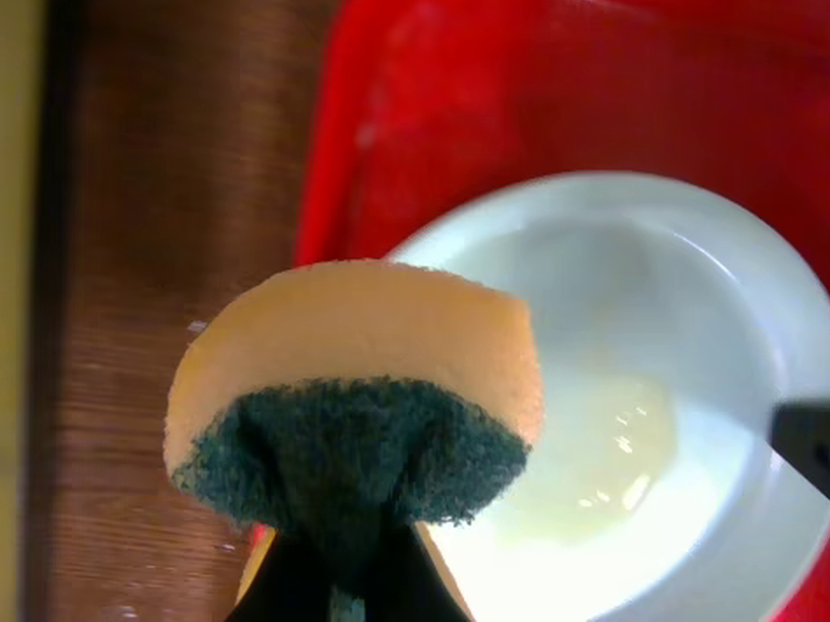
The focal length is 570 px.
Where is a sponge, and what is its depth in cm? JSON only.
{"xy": [354, 421], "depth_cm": 6.9}
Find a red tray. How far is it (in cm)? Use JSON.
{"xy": [734, 90], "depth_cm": 17.5}
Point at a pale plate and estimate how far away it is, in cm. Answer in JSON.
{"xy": [669, 289], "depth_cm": 18.6}
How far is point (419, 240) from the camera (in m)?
0.174
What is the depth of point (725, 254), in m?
0.183
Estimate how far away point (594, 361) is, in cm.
19.0
